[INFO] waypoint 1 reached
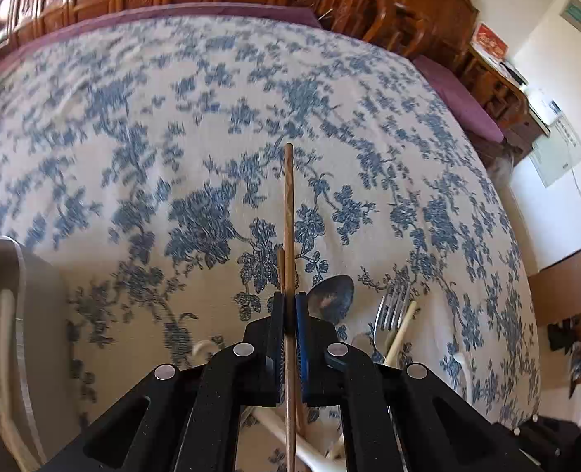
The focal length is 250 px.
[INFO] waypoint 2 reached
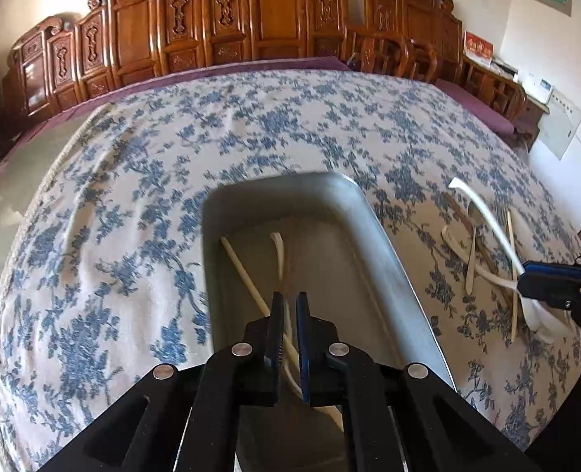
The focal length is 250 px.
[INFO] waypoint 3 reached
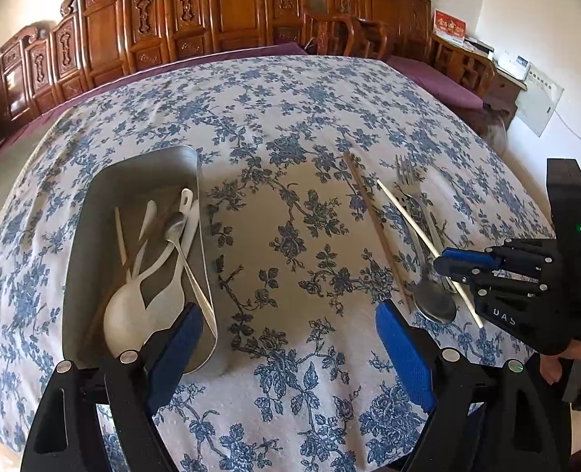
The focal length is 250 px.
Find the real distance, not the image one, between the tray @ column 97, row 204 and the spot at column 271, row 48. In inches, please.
45.1 in.
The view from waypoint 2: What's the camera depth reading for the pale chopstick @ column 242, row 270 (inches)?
7.7 in.
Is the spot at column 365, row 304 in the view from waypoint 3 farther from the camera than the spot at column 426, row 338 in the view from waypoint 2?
Yep.
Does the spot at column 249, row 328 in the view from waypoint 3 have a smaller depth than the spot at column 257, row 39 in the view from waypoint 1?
Yep.
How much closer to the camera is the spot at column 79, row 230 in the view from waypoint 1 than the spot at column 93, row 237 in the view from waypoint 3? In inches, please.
1.8 in.
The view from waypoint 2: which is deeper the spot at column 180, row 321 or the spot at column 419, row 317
The spot at column 180, row 321.
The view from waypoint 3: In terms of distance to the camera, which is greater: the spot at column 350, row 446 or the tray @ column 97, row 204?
The tray @ column 97, row 204.
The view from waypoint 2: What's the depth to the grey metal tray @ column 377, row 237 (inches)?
6.9 in.
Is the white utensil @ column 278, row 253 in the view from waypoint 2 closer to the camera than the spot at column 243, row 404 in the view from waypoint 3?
Nope.
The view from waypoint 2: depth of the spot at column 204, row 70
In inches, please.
35.8 in.
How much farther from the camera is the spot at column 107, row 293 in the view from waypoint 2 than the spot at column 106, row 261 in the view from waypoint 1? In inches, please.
1.6 in.
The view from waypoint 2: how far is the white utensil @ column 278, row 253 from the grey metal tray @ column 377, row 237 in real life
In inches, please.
3.2 in.
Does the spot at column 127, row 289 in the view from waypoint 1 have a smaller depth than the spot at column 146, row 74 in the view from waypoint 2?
Yep.
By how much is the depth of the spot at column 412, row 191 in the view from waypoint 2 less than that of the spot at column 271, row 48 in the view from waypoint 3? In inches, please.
26.9 in.
